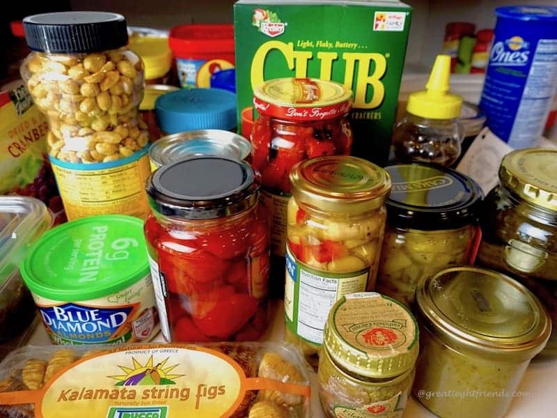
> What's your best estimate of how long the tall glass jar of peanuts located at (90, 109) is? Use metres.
about 0.161 m
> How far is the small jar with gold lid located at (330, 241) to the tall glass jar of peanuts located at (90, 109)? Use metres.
about 0.218 m
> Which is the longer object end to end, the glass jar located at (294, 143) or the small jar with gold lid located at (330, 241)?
the glass jar
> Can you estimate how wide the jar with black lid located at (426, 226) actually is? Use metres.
about 0.069 m
